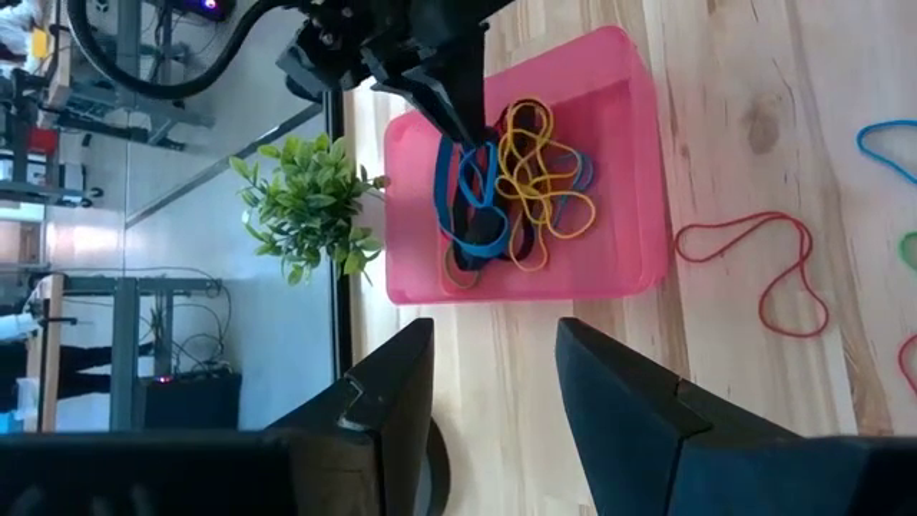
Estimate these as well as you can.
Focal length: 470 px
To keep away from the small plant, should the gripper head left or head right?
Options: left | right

right

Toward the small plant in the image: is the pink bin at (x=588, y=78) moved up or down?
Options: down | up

down

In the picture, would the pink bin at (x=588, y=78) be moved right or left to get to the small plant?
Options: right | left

left

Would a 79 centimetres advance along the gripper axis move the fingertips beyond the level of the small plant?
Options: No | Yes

Yes

